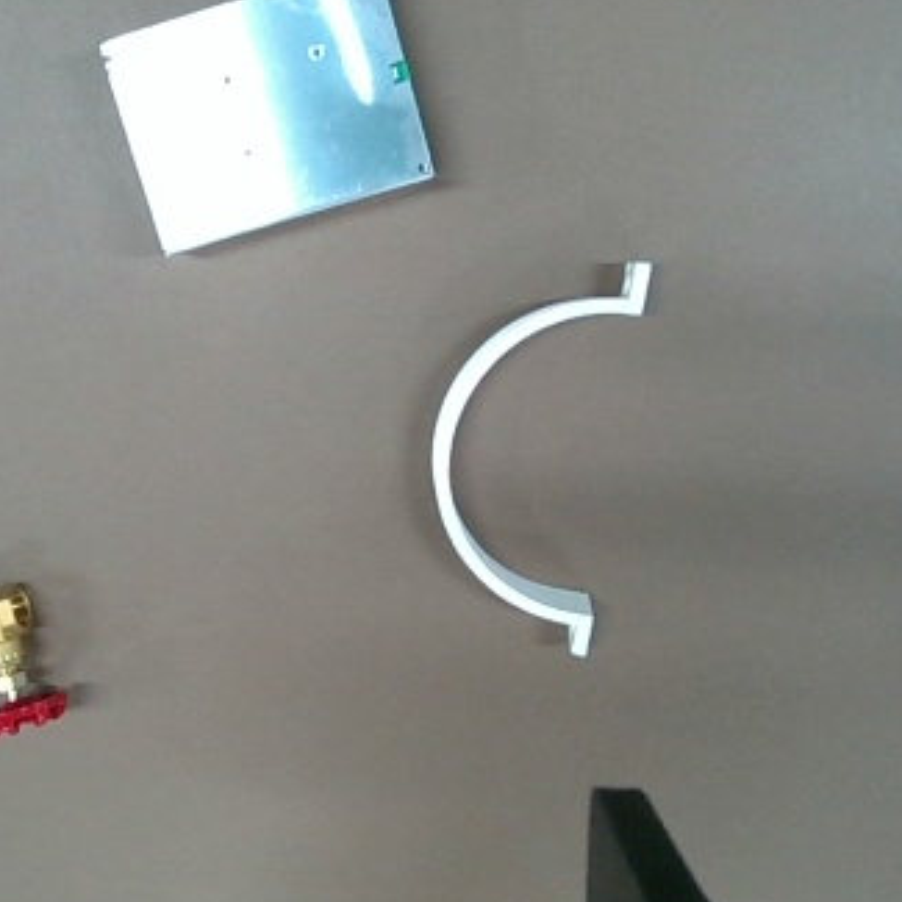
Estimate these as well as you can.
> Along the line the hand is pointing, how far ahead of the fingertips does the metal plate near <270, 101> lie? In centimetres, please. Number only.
33.9
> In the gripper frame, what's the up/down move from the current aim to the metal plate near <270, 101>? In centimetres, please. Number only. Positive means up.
18.6
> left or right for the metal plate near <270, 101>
left
